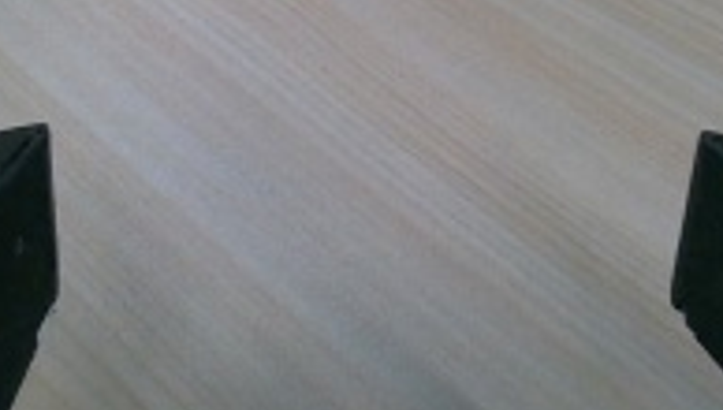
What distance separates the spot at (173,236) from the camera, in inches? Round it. It's roughly 6 inches from the lens.
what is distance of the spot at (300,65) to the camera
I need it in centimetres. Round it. About 16 centimetres from the camera.
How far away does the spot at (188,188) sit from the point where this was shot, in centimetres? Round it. Its depth is about 14 centimetres.
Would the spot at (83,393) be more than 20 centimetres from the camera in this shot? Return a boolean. False
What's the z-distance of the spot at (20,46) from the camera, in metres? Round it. Somewhere near 0.15 metres.
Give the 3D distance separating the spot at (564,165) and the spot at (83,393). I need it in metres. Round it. That's roughly 0.10 metres.
